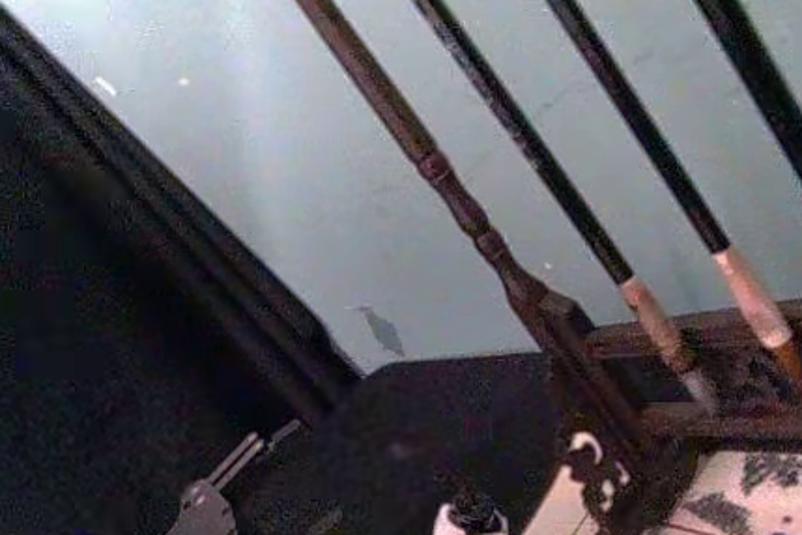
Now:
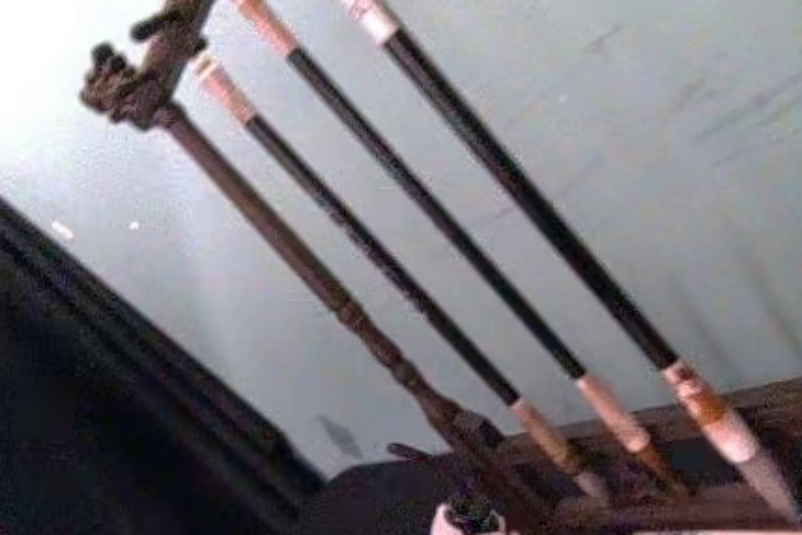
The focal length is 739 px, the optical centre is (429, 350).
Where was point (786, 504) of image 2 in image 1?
out of view
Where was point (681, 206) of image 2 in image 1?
out of view
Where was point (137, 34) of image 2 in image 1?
out of view
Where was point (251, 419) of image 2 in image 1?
[291, 305]
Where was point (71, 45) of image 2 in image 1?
out of view
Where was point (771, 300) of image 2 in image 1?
out of view
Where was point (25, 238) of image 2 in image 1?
[66, 92]
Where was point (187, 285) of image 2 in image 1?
[235, 153]
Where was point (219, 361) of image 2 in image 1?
[262, 241]
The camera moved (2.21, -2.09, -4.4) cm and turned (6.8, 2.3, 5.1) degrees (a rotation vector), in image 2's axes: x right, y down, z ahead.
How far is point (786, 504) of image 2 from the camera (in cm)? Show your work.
Same point in image 1: out of view, so can't triangulate
Depth ≈ 25.4 cm
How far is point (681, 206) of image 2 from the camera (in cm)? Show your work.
Same point in image 1: out of view, so can't triangulate
Depth ≈ 35.7 cm
